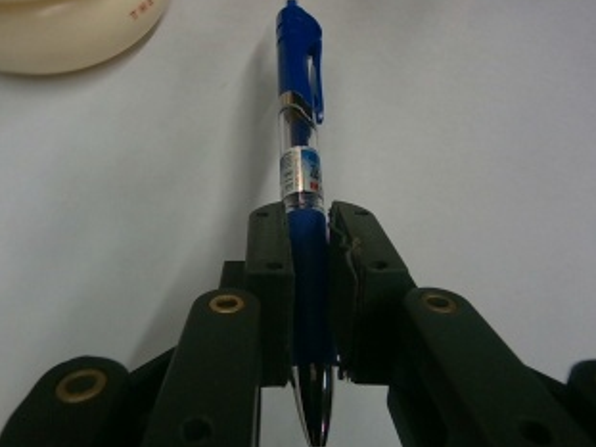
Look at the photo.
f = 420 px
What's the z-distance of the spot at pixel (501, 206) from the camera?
It's roughly 0.169 m from the lens.
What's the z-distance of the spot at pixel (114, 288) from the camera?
It's roughly 0.131 m from the lens.
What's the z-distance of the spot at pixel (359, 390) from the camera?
It's roughly 0.133 m from the lens.
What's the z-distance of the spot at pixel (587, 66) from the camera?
It's roughly 0.206 m from the lens.
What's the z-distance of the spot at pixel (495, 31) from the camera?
It's roughly 0.205 m from the lens.
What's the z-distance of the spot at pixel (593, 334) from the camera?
It's roughly 0.156 m from the lens.
